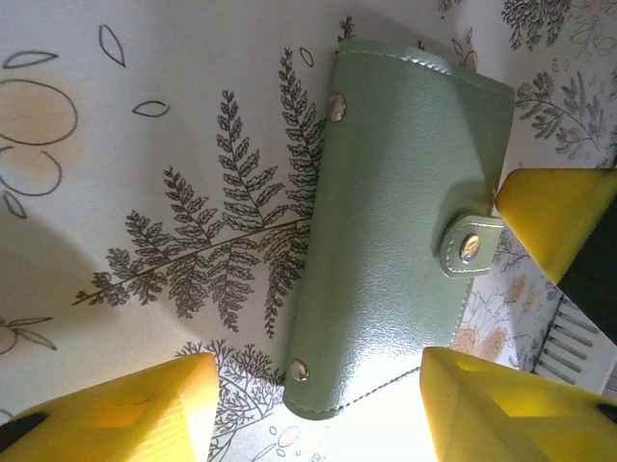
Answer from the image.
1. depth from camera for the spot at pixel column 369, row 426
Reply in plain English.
The spot at pixel column 369, row 426 appears at a camera distance of 16.2 centimetres.
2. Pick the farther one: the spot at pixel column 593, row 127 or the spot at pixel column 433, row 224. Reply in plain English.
Seen from the camera, of the spot at pixel column 593, row 127 and the spot at pixel column 433, row 224 the further one is the spot at pixel column 593, row 127.
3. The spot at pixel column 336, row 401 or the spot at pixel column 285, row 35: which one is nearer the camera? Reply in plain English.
Between the spot at pixel column 336, row 401 and the spot at pixel column 285, row 35, the lens is nearest to the spot at pixel column 285, row 35.
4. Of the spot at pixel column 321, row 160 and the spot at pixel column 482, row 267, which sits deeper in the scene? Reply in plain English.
Between the spot at pixel column 321, row 160 and the spot at pixel column 482, row 267, the greater distance from the camera belongs to the spot at pixel column 482, row 267.
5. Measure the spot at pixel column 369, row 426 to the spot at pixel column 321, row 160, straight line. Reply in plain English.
From the spot at pixel column 369, row 426 to the spot at pixel column 321, row 160 it is 12.3 centimetres.
